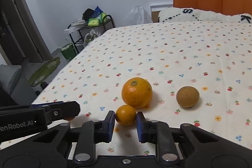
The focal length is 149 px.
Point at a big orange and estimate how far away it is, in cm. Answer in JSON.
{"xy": [136, 92], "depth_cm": 17.0}
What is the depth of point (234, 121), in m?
0.128
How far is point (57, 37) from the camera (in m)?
2.330
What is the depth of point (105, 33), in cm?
44.9
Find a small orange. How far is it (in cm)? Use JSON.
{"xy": [126, 114], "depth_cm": 13.7}
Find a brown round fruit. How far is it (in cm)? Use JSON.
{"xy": [188, 96], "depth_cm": 15.6}
